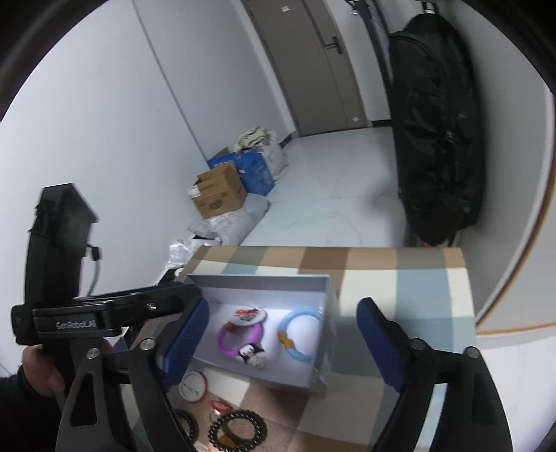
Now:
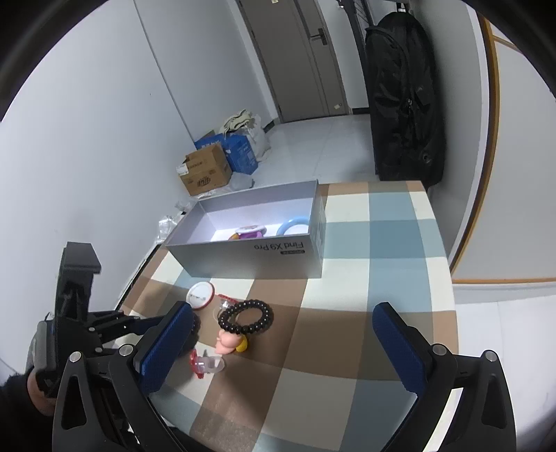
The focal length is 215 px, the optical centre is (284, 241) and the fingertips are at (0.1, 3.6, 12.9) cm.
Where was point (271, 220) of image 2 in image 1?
[274, 306]
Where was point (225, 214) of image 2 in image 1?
[223, 293]
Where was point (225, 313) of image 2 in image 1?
[215, 425]
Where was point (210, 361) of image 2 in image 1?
out of view
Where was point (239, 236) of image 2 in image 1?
[235, 327]
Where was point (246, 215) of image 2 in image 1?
[246, 298]
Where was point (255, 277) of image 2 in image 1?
[251, 381]
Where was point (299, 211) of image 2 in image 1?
[308, 302]
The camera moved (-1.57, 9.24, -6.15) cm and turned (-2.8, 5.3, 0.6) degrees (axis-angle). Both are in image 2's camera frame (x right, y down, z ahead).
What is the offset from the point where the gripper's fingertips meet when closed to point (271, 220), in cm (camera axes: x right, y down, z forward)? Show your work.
In image 1: (274, 306)
Lens distortion: small
With the camera's turn undone = (274, 306) rotated by (2.8, -5.3, -0.6) degrees = (255, 295)
Shift in y = 295 − 220 = 75 px
Pixels from centre = 295 − 241 = 54 px
Depth = (focal length × move down − pixels from centre × move ahead) ÷ shift = (215 × 9.24 − 54 × (-6.15)) ÷ 75 = (1986.6 − (-332.1)) ÷ 75 = 2318.7 ÷ 75 = 30.9 cm
Right of the camera = (x − centre x) × depth ÷ focal length = (271 − 284) × 30.9 ÷ 215 = -1.9 cm
Down from the camera = (y − centre y) × depth ÷ focal length = (220 − 241) × 30.9 ÷ 215 = -3.0 cm
Offset = (right, down, depth) − fingertips = (-1.9, -3.0, 30.9) − (0.1, 3.6, 12.9) = (-2.0, -6.6, 18.0) cm
Between the fingers? no
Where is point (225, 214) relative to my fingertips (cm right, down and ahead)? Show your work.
In image 1: (223, 293)
Lens distortion: small
With the camera's turn undone = (223, 293) rotated by (2.8, -5.3, -0.6) degrees = (202, 284)
Shift in y = 284 − 214 = 70 px
Pixels from centre = 284 − 241 = 43 px
Depth = (focal length × move down − pixels from centre × move ahead) ÷ shift = (215 × 9.24 − 43 × (-6.15)) ÷ 70 = (1986.6 − (-264.45)) ÷ 70 = 2251.05 ÷ 70 = 32.2 cm
Right of the camera ≈ -9.1 cm
Down from the camera ≈ -4.2 cm
Offset = (right, down, depth) − fingertips = (-9.1, -4.2, 32.2) − (0.1, 3.6, 12.9) = (-9.2, -7.8, 19.3) cm
Between the fingers? no
